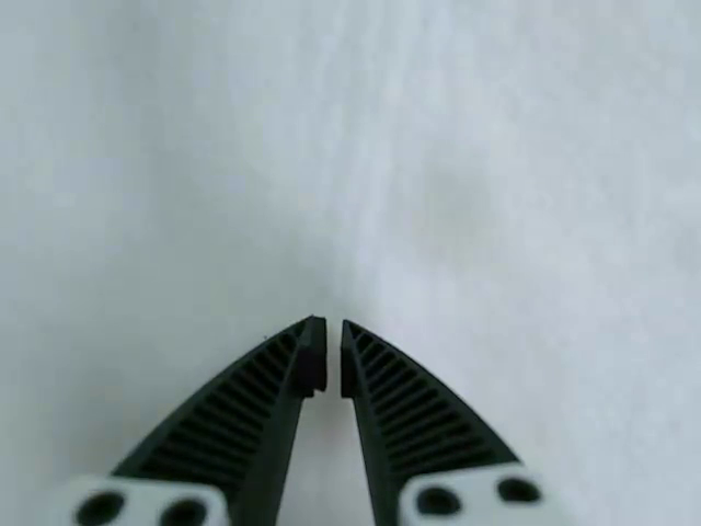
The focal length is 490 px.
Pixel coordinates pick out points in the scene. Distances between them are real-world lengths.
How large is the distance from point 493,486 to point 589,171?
0.086 meters

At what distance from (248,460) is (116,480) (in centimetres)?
2.1

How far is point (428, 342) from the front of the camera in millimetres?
136

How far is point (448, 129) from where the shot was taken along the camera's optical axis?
133 mm

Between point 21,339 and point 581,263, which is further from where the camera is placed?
point 21,339

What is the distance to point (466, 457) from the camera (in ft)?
0.282

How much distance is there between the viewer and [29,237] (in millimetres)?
163

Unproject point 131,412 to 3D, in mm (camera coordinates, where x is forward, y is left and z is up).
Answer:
(157, 69, -47)

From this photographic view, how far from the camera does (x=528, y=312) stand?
130mm

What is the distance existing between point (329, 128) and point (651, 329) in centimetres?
9.9

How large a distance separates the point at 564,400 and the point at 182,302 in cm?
11.2

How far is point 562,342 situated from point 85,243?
0.145 meters

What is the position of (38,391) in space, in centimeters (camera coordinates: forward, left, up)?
(16.4, 10.3, -4.3)

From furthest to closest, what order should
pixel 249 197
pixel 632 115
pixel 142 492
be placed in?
1. pixel 249 197
2. pixel 632 115
3. pixel 142 492

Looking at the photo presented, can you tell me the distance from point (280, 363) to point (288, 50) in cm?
8.9

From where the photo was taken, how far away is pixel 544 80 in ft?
0.420

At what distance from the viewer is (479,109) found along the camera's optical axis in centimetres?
13.2

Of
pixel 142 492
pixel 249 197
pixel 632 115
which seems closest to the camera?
pixel 142 492

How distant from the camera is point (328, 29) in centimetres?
14.0

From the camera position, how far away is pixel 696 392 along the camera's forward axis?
122mm

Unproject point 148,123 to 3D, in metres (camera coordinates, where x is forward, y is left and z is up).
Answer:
(0.153, 0.063, 0.043)

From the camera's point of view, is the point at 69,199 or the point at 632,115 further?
the point at 69,199

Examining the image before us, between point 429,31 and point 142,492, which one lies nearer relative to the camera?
point 142,492
